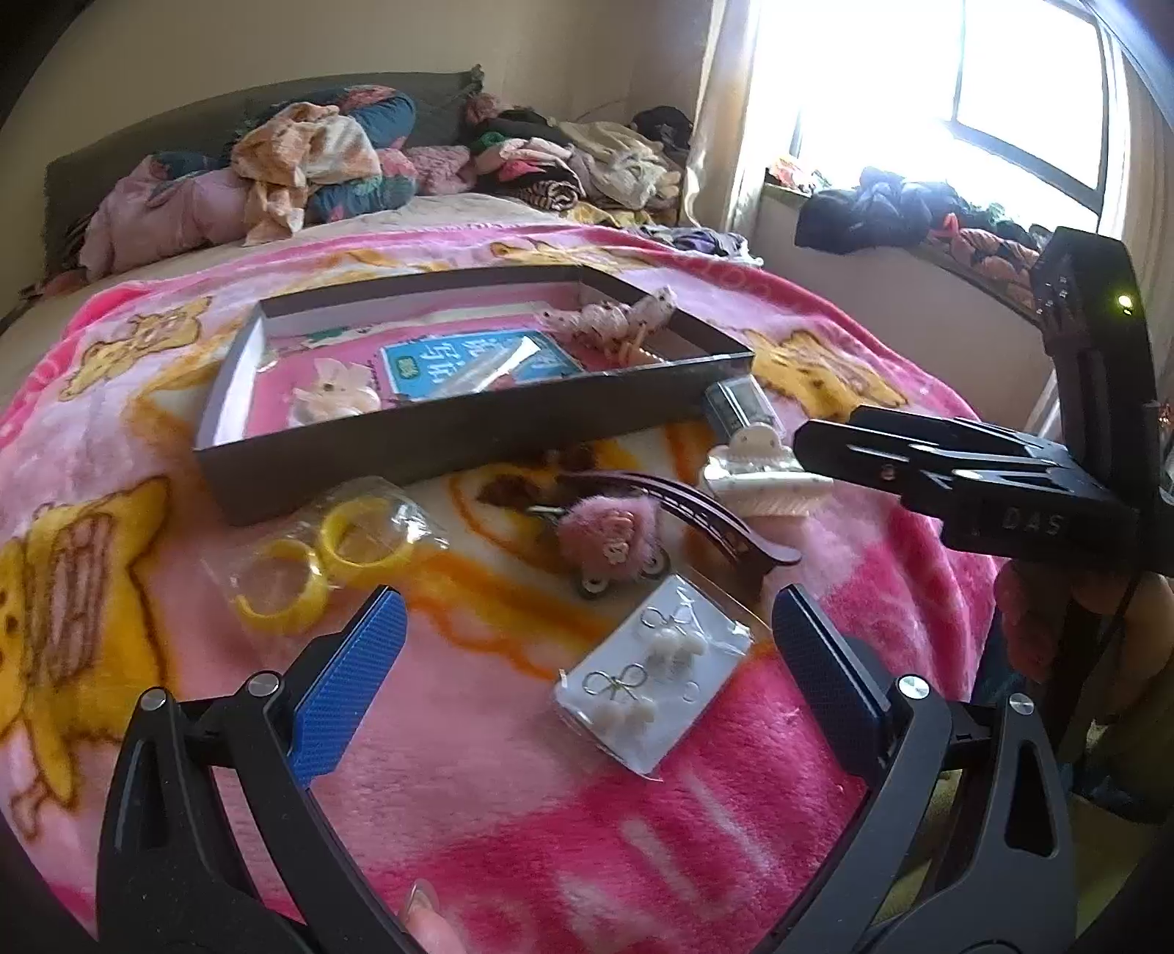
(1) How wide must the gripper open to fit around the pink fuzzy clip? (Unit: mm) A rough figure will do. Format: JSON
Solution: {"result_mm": 35}
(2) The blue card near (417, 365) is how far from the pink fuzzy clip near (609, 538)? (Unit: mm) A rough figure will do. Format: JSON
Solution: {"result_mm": 184}
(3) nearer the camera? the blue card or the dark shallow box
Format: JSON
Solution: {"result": "dark shallow box"}
